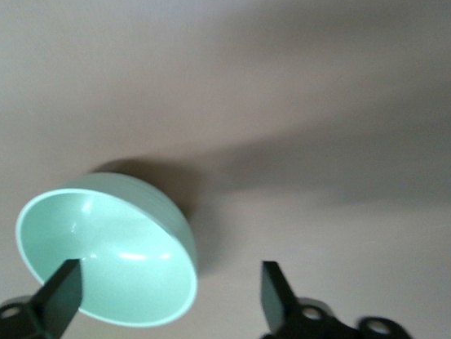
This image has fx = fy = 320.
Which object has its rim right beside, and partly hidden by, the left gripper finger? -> The mint-green bowl
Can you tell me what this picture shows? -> A shiny mint-green bowl is tipped toward the camera on a plain pale surface, with two black gripper fingers at the bottom edge.
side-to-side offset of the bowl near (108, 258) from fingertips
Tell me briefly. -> Around 2.4 inches to the left.
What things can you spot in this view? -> A bowl and two black gripper fingers
